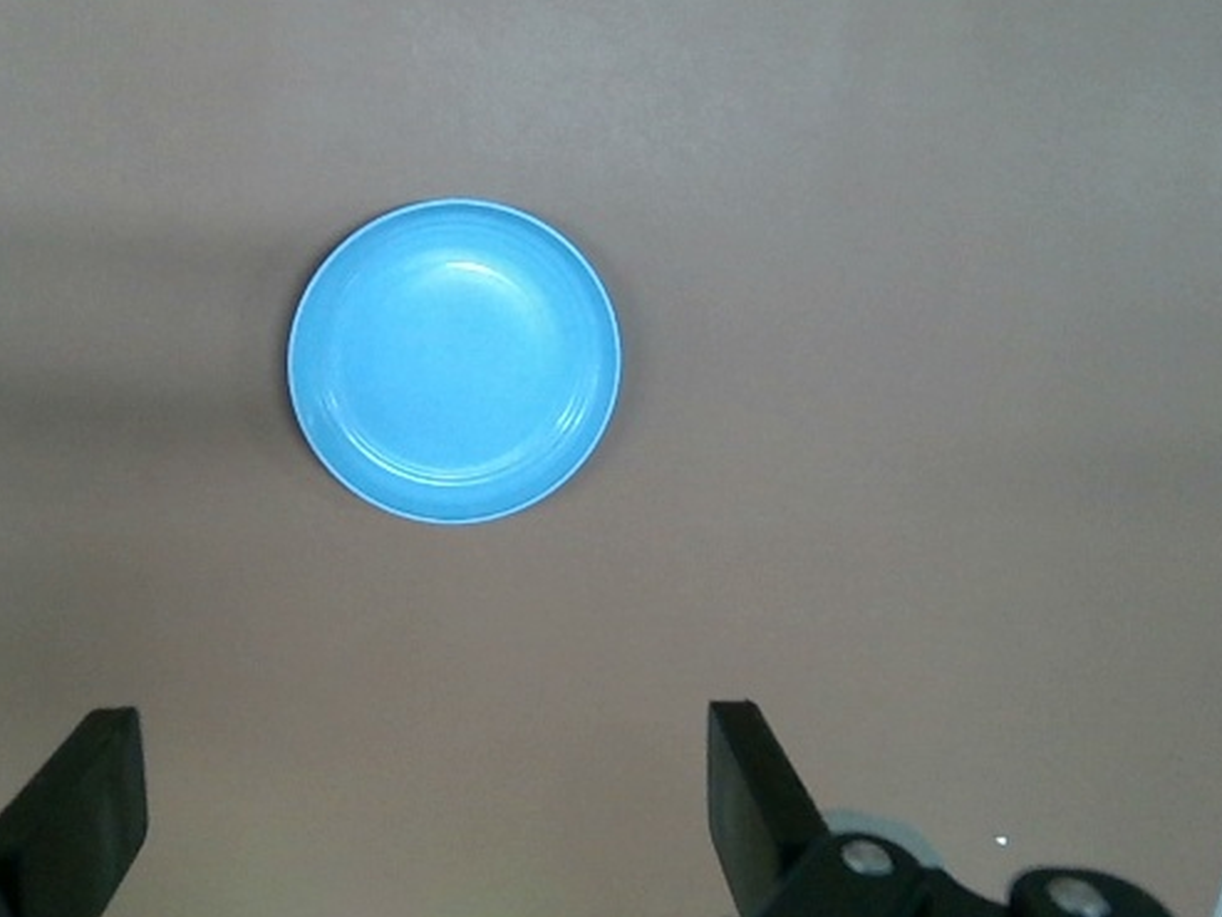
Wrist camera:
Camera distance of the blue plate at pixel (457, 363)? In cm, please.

58.9 cm.

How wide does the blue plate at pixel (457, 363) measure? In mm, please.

199 mm.

